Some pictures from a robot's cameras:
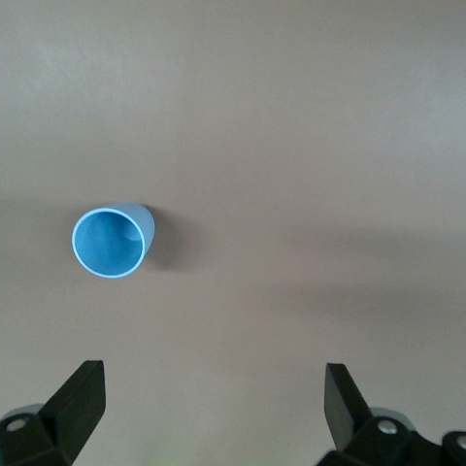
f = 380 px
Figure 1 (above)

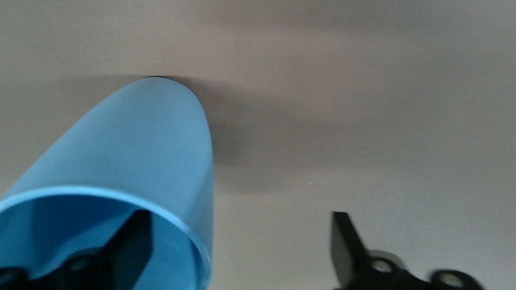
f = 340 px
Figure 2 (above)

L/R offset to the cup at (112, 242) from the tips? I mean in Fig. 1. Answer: Measured sideways from the fingers, the position of the cup at (112, 242) is 6.2 inches left.
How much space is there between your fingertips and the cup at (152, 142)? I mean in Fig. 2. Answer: The cup at (152, 142) lies roughly 2.6 inches from the fingertips.
